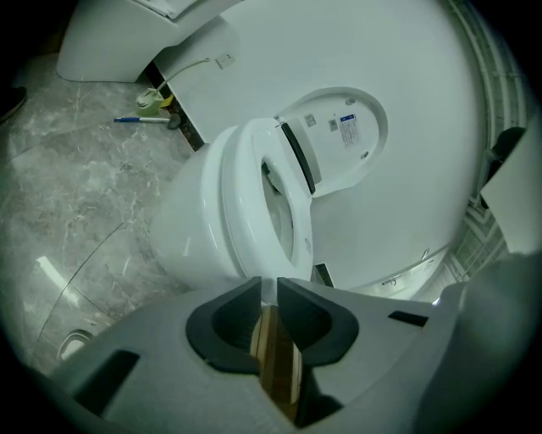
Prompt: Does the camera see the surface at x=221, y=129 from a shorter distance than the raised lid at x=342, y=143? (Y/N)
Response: N.

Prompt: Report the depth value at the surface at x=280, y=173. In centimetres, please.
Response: 38.8 centimetres.

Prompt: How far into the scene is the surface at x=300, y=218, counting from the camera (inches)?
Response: 15.6 inches.

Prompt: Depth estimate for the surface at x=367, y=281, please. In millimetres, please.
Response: 1326 millimetres.

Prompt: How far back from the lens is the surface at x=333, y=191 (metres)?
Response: 0.538 metres.

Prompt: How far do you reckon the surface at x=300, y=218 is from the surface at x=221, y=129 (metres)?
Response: 0.599 metres.

